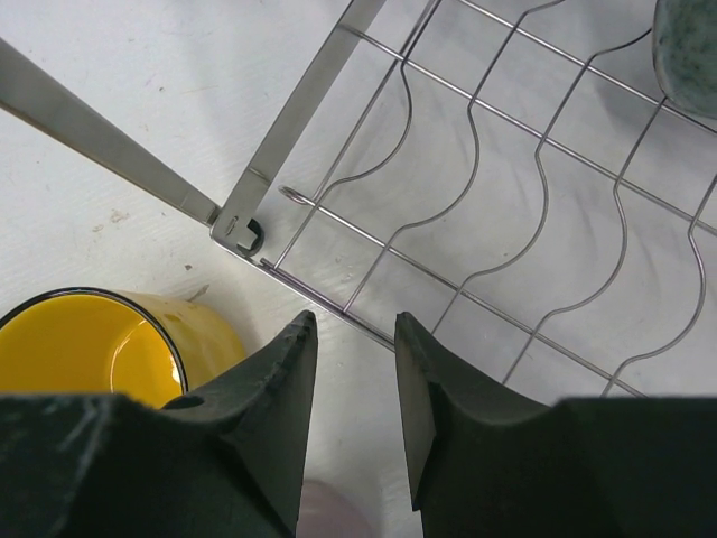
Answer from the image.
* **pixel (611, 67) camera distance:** 25.2cm.
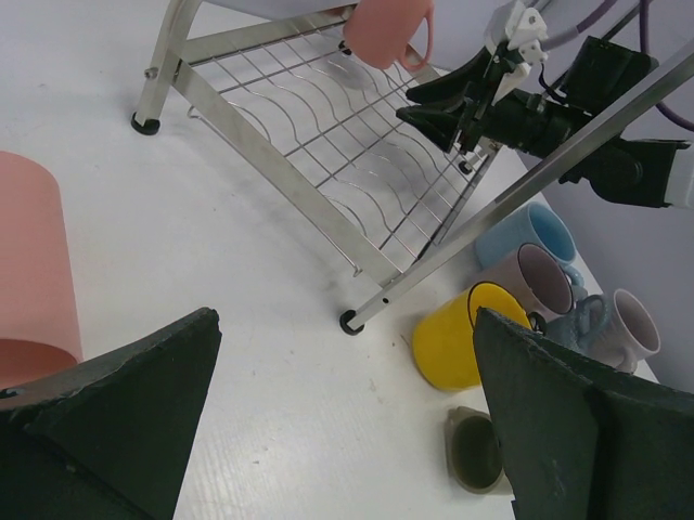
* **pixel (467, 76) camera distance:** 44.6cm.
